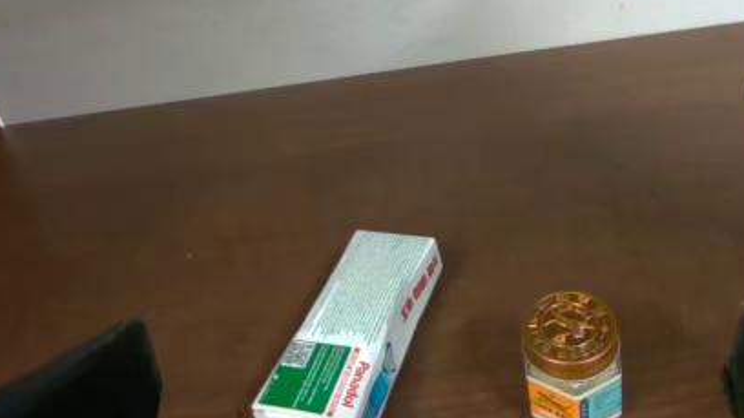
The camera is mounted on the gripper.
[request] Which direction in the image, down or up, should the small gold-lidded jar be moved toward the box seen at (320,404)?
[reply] down
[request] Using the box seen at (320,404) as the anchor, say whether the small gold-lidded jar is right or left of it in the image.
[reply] right
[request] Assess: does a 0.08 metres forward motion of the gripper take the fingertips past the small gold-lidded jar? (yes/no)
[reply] No
